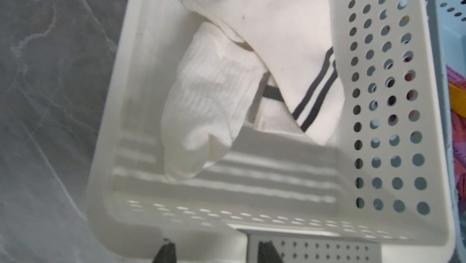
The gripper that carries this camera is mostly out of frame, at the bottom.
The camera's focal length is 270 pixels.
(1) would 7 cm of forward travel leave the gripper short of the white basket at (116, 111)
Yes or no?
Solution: no
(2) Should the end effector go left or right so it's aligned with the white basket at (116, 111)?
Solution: left
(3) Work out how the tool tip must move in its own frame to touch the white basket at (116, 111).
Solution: left 4.0 cm, up 3.9 cm and forward 2.8 cm
